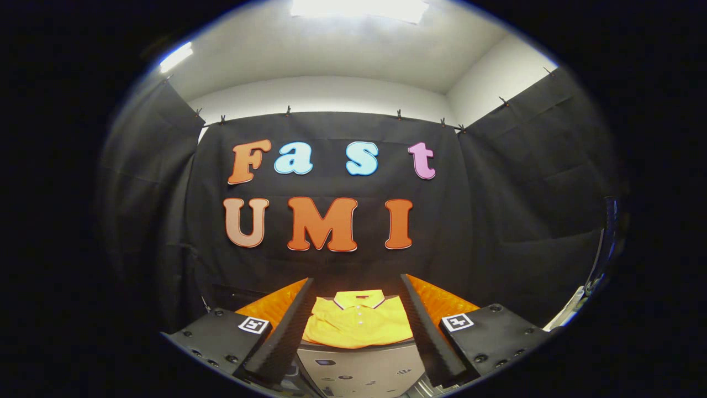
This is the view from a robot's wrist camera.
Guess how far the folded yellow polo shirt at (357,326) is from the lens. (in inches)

14 in

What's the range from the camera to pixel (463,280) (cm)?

93 cm

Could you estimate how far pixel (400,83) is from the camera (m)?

1.88 m

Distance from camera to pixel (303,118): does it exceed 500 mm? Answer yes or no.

yes

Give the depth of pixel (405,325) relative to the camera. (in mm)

346 mm

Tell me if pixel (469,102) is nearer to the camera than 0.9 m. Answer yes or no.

no

